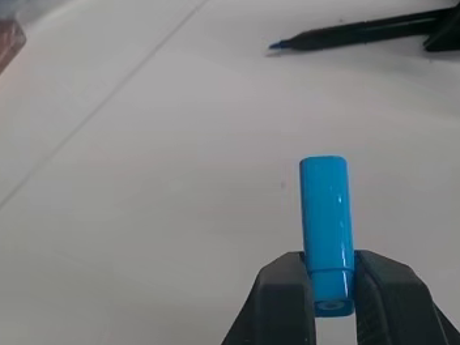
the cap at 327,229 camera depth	0.10 meters
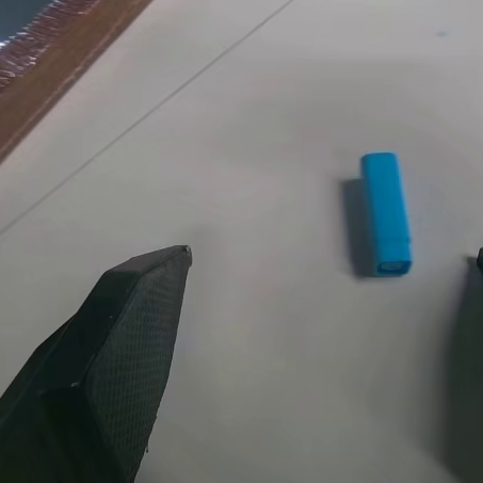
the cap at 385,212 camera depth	0.10 meters
